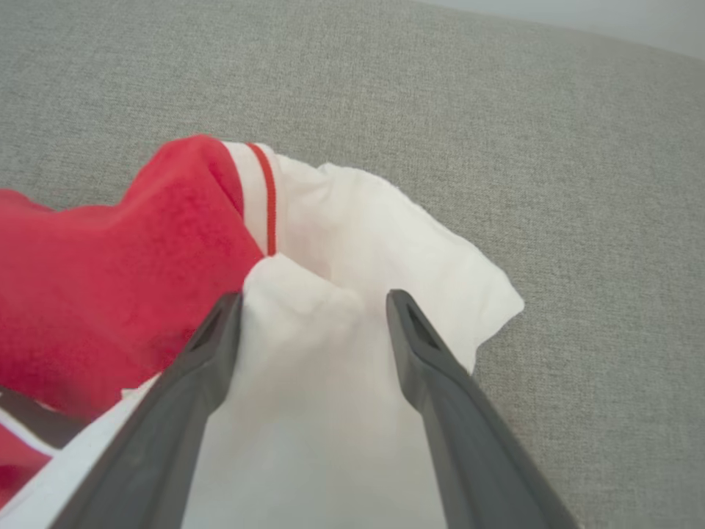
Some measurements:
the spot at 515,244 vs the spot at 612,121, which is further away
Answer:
The spot at 612,121.
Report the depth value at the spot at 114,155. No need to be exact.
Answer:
0.17 m.
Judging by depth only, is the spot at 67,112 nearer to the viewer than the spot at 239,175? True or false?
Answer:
False.
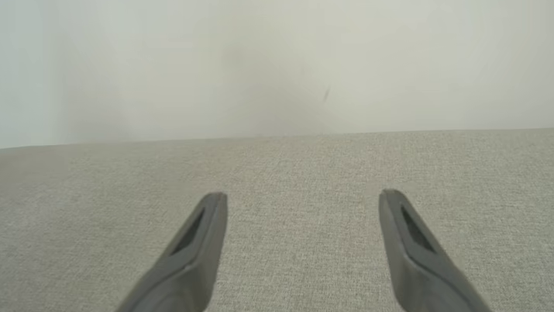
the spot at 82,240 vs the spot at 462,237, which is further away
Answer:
The spot at 82,240.
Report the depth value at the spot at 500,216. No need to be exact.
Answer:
0.24 m.
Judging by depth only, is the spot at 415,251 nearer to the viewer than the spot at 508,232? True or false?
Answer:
True.
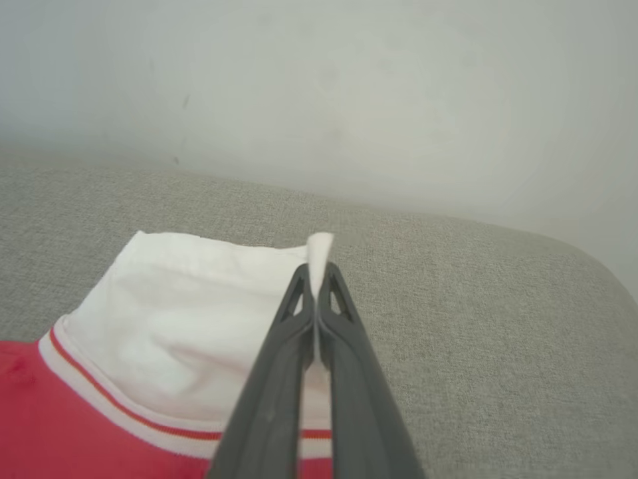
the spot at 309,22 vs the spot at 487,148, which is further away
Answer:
The spot at 487,148.
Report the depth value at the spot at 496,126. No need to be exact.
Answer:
0.37 m.
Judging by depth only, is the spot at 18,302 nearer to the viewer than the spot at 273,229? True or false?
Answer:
True.
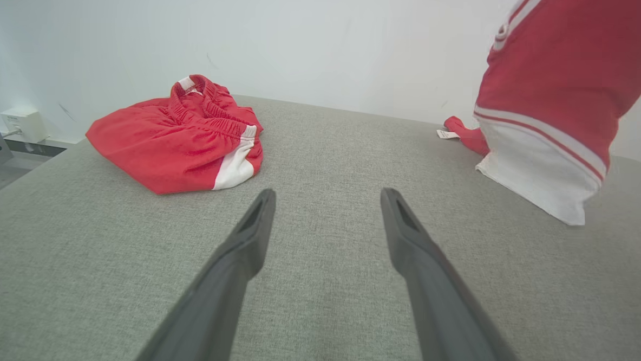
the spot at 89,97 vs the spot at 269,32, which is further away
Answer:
The spot at 89,97.
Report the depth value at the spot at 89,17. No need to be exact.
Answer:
0.60 m.
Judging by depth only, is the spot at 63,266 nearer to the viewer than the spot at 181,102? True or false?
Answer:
True.
